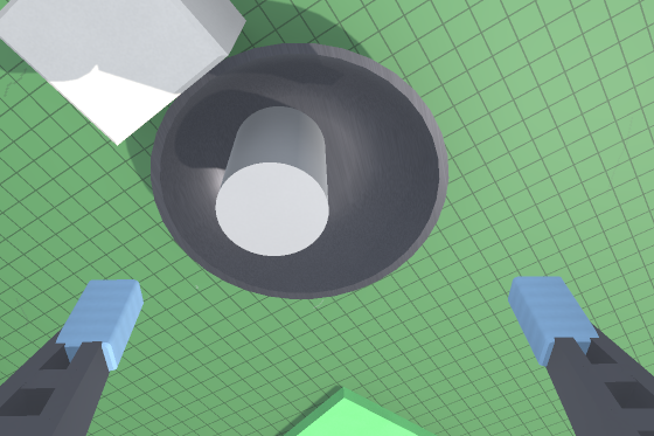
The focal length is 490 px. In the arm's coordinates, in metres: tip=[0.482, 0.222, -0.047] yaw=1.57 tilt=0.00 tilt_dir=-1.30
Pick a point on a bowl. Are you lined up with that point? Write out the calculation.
Bowl: pixel (363, 167)
Spot straight below the gripper: (323, 196)
Gap right in the image ≈ 0.015 m
Gap up in the image ≈ -0.013 m (measured in the arm's xy plane; from this camera angle, the point appears above the landing spot)
Image right, in the arm's axes = (cos(yaw), sin(yaw)) = (cos(1.57), sin(1.57)) = (0.001, 1.000)
Image up, in the arm's axes = (-sin(yaw), cos(yaw)) = (-1.000, 0.001)
Move = gap right * image right + gap up * image up = 0.015 * (0.001, 1.000) + (-0.013) * (-1.000, 0.001) = (0.013, 0.015) m
Goal = tip + move = (0.482, 0.222) + (0.013, 0.015) = (0.495, 0.237) m
Length of the move = sqrt(0.013^2 + 0.015^2) = 0.01985 m
Lined up (within 0.02 m)? 0.01985 < 0.02, so yes
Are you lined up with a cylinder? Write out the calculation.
Cylinder: pixel (275, 184)
Spot straight below the gripper: (323, 196)
Gap right in the image ≈ -0.013 m
Gap up in the image ≈ 0.004 m
Image right, in the arm's axes = (cos(yaw), sin(yaw)) = (cos(1.57), sin(1.57)) = (0.001, 1.000)
Image up, in the arm's axes = (-sin(yaw), cos(yaw)) = (-1.000, 0.001)
Move = gap right * image right + gap up * image up = -0.013 * (0.001, 1.000) + 0.004 * (-1.000, 0.001) = (-0.004, -0.013) m
Goal = tip + move = (0.482, 0.222) + (-0.004, -0.013) = (0.478, 0.209) m
Length of the move = sqrt((-0.004)^2 + (-0.013)^2) = 0.014 m
Lined up (within 0.02 m)? 0.014 < 0.02, so yes
